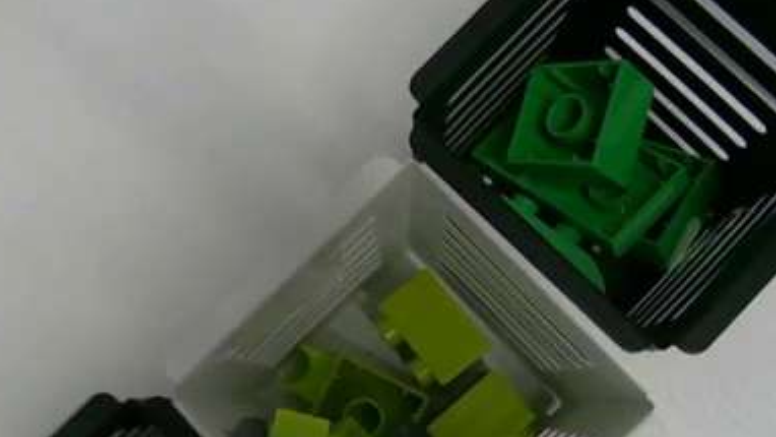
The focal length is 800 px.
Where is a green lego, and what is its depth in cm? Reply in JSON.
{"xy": [425, 322], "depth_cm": 24.4}
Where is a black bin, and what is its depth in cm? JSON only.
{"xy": [772, 86], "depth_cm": 19.5}
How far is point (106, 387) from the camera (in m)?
0.28
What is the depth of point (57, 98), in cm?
29.4
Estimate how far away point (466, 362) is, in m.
0.24
